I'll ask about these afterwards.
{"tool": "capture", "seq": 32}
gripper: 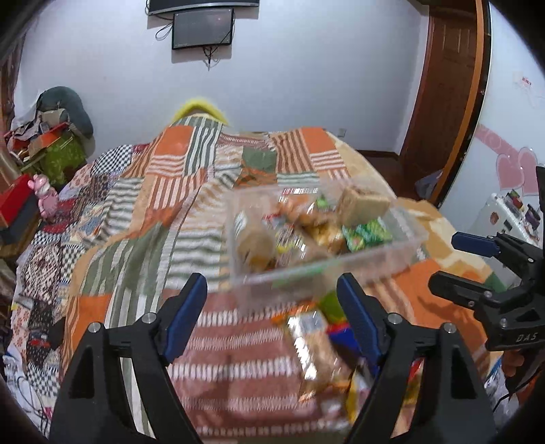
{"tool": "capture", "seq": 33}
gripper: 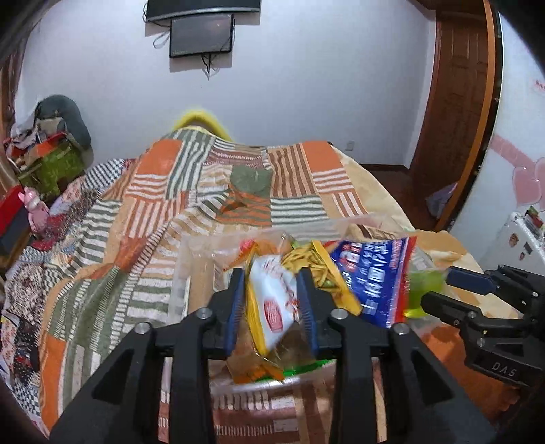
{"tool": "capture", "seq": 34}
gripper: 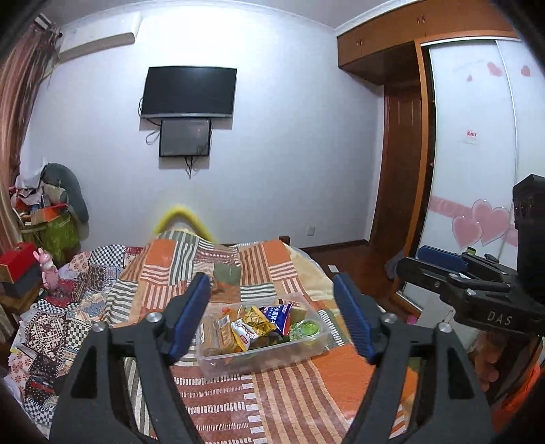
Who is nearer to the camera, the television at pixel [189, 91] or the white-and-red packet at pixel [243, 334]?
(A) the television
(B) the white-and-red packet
(B) the white-and-red packet
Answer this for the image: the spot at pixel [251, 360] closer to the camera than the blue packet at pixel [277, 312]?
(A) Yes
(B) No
(A) Yes
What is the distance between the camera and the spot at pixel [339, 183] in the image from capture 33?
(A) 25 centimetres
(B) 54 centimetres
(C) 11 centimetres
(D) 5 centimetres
(B) 54 centimetres
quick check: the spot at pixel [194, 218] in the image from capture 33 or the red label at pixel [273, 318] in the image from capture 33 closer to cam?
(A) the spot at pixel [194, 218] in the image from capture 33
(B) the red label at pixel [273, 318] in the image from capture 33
(B) the red label at pixel [273, 318] in the image from capture 33
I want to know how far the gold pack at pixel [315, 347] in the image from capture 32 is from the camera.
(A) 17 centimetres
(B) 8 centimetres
(A) 17 centimetres
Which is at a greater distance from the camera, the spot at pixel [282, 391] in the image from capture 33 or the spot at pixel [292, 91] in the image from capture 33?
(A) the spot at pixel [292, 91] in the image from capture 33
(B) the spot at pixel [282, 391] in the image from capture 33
(A) the spot at pixel [292, 91] in the image from capture 33
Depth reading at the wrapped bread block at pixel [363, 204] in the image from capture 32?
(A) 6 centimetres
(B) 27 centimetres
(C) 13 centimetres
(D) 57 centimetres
(B) 27 centimetres
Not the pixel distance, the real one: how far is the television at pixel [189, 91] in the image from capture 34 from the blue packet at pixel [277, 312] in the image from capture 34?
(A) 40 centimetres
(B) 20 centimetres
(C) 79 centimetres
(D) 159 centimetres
(D) 159 centimetres
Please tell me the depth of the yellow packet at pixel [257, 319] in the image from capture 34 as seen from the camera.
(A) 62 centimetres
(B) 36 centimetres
(B) 36 centimetres
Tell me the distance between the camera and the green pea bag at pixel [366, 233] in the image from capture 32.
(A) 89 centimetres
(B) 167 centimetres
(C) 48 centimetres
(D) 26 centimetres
(D) 26 centimetres
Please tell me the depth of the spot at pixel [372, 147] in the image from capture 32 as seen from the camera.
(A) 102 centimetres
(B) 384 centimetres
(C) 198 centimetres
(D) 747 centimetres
(C) 198 centimetres
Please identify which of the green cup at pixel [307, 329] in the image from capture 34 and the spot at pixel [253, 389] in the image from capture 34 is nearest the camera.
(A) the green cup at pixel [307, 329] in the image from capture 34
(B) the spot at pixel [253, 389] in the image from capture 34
(B) the spot at pixel [253, 389] in the image from capture 34
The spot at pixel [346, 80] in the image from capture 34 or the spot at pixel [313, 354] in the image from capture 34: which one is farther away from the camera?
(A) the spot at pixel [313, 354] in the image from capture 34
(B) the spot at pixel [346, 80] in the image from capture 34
(B) the spot at pixel [346, 80] in the image from capture 34
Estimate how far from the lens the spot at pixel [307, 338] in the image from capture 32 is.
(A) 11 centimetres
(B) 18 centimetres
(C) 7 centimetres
(B) 18 centimetres
